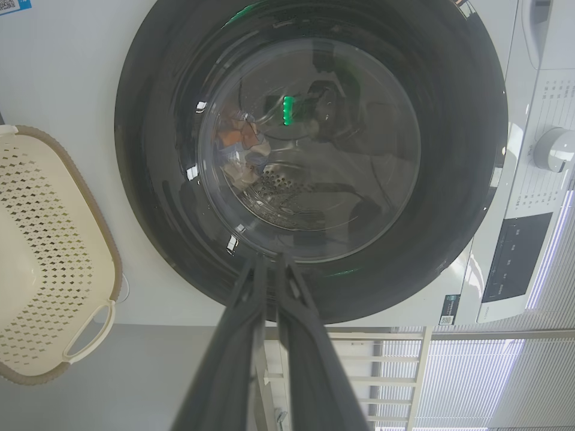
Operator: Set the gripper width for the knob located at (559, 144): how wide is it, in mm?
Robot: 49 mm.
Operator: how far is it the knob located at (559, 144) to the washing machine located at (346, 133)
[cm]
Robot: 26.6 cm.
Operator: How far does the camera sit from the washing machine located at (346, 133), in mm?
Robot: 387 mm.
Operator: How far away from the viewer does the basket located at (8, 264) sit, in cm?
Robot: 44.7 cm.
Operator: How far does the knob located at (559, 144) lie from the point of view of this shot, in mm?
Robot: 355 mm.
